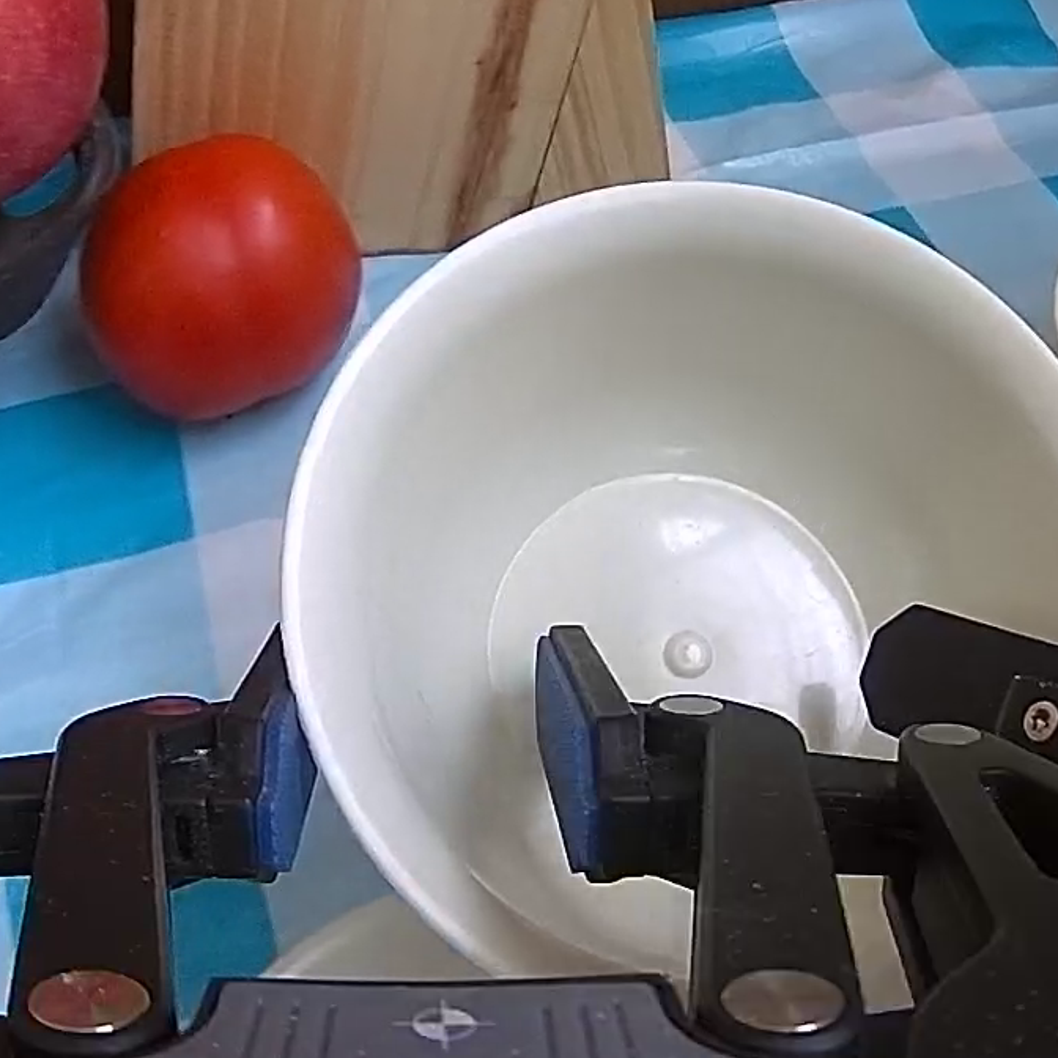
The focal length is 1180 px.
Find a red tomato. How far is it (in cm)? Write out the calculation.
Pixel: (219, 279)
Opposite edges: (87, 326), (350, 223)
Apparent size = sqrt((350 - 87)**2 + (326 - 223)**2) = 282 px
Actual size ~ 6.8 cm
Distance = focal length * actual size / apparent size = 1180 * 6.8 / 282 = 28.5 cm
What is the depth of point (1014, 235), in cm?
33.3
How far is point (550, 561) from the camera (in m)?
0.170
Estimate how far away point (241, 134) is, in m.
0.298
